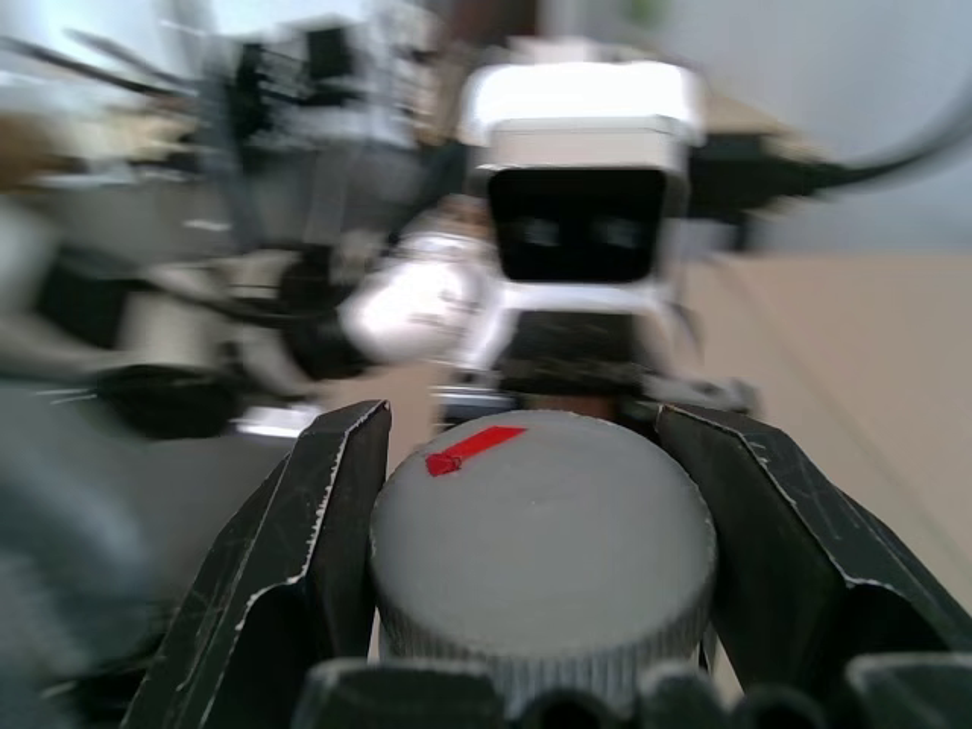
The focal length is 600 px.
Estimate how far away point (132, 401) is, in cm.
25.9
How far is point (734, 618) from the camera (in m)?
0.076
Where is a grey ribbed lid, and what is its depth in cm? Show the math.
Pixel: (552, 561)
Edge pixels: (372, 569), (714, 555)
Apparent size = √((714 − 372)² + (569 − 555)²) = 342 px
Physical size ≈ 4.3 cm
Depth = focal length × physical size ÷ apparent size = 600 × 4.3 ÷ 342 = 7.5 cm
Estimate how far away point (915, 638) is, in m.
0.057
